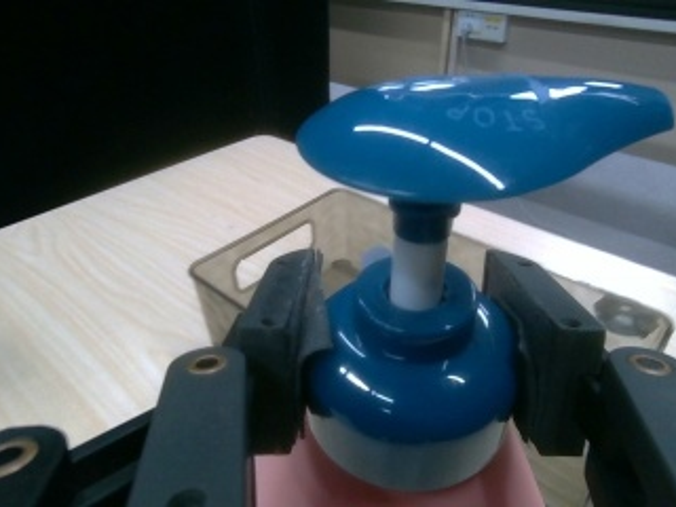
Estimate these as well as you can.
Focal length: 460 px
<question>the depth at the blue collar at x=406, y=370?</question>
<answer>7.4 cm.</answer>
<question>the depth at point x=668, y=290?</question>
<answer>39.4 cm.</answer>
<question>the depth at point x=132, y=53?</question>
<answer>105.9 cm.</answer>
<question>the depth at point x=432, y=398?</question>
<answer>7.2 cm.</answer>
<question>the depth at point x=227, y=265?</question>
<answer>33.1 cm.</answer>
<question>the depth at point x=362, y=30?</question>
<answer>180.7 cm.</answer>
